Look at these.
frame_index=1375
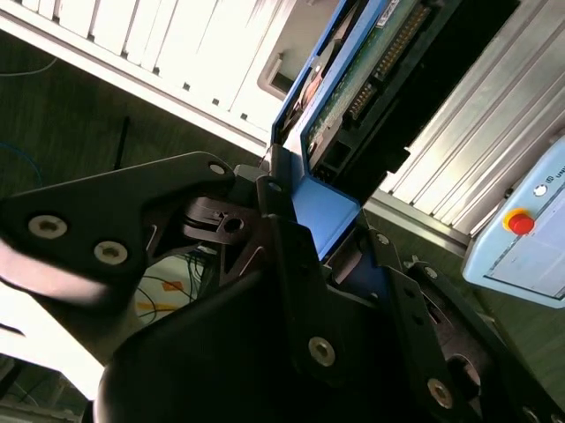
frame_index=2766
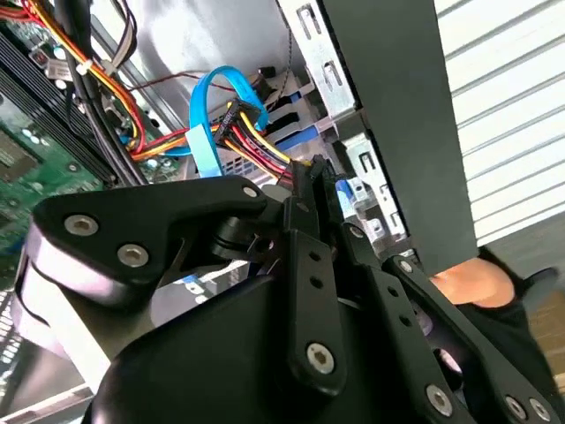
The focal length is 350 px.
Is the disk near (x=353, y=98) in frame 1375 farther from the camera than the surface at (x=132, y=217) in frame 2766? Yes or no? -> yes
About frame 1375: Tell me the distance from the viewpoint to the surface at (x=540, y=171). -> 0.452 m
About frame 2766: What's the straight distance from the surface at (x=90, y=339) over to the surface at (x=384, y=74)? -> 0.130 m
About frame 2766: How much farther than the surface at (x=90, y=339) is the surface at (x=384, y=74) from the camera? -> 0.073 m
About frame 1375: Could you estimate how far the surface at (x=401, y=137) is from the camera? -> 0.120 m
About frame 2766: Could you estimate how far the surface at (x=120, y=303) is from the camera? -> 0.067 m
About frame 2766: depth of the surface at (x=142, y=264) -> 0.069 m
